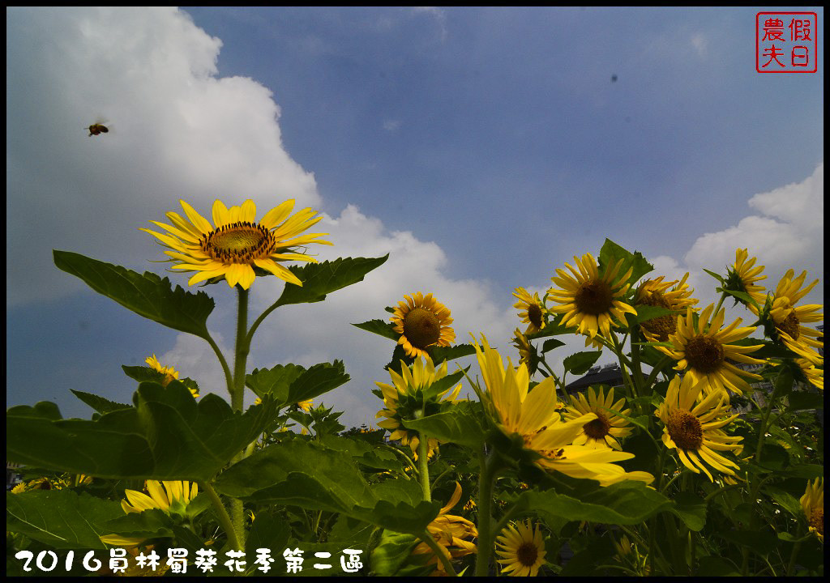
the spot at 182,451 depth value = 35 centimetres
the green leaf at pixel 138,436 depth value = 34 centimetres
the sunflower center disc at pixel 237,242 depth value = 55 centimetres
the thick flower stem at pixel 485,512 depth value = 35 centimetres
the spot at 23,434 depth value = 32 centimetres
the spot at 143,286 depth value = 45 centimetres
